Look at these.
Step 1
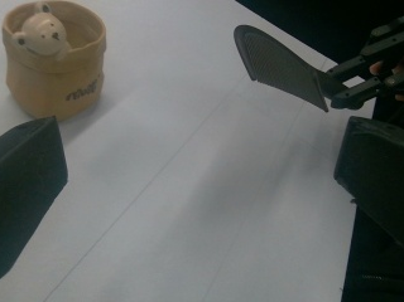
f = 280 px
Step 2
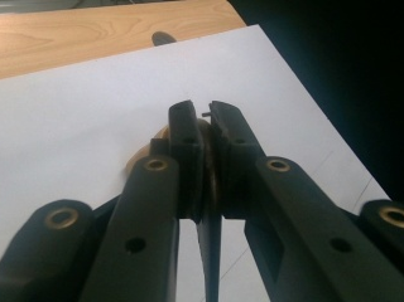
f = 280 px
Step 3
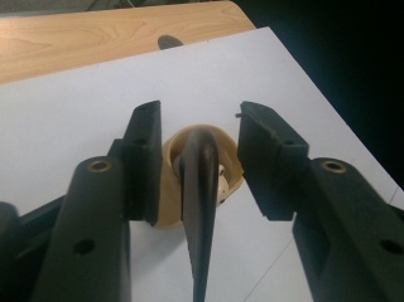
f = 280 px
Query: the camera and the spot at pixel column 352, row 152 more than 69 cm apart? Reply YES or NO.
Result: NO
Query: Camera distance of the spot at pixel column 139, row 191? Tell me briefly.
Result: Somewhere near 8.5 cm.
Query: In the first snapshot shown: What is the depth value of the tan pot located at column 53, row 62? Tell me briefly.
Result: That's 19.6 cm.
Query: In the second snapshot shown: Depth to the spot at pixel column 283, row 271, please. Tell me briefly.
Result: Roughly 6.6 cm from the viewpoint.
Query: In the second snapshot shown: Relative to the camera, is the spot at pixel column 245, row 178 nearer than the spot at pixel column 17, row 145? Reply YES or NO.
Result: YES
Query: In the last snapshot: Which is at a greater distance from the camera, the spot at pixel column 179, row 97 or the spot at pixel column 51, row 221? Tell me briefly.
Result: I think the spot at pixel column 179, row 97.
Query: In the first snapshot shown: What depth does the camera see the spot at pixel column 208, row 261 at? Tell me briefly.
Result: About 23.0 cm from the camera.
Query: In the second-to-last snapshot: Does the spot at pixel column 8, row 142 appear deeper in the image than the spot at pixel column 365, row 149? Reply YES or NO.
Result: NO
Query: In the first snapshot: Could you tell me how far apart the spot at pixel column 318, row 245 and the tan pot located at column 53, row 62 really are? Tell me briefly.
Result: Looks like 29.0 cm.
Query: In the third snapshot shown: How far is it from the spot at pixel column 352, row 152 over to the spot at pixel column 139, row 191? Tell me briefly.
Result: Just about 51.3 cm.
